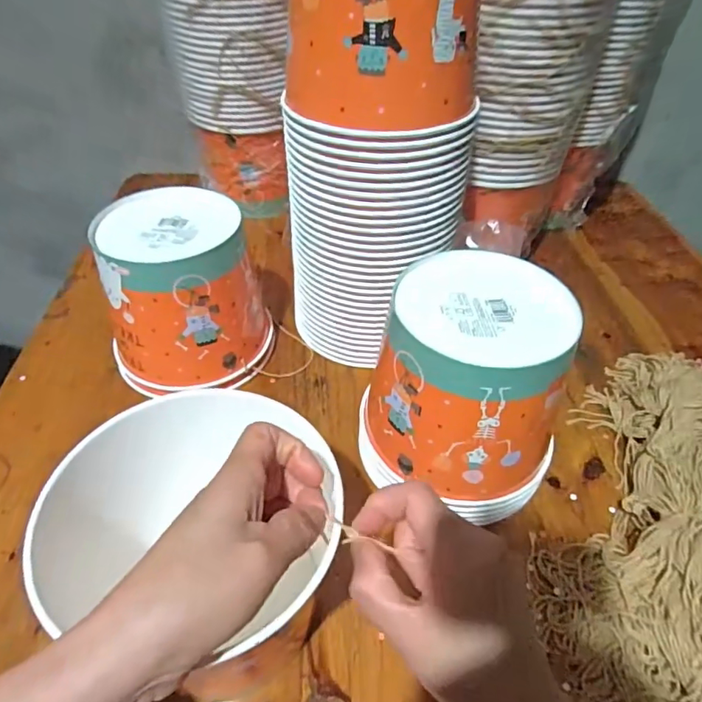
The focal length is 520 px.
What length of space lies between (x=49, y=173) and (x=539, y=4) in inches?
29.57

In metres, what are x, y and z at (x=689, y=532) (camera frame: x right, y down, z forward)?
(0.246, 0.132, 0.375)

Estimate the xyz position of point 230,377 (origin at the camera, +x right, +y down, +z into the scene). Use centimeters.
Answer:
(-11.8, 2.6, 50.5)

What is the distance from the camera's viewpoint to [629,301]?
0.643 m

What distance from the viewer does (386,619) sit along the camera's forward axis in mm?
245

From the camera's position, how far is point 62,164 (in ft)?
2.691

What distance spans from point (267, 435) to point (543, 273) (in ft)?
0.808

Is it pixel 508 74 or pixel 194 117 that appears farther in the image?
pixel 194 117

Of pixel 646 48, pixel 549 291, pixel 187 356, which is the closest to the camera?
pixel 549 291

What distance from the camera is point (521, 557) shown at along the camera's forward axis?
0.404 m

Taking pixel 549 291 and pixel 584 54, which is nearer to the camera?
pixel 549 291

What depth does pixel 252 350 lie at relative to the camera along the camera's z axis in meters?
0.517

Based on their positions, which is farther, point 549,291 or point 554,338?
point 549,291

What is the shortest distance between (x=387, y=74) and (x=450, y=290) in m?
0.157

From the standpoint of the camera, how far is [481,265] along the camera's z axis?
40.1 centimetres

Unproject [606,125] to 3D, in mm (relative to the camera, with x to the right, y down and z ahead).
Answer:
(319, -281, 644)

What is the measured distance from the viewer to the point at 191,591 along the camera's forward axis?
0.655 ft

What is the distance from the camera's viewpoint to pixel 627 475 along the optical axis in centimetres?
45.5

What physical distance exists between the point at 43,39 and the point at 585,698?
0.964 meters

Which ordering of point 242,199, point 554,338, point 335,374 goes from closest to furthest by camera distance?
point 554,338 < point 335,374 < point 242,199

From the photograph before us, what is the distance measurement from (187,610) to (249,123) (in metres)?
0.588

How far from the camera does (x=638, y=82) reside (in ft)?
2.065

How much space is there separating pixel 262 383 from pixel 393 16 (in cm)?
33.5
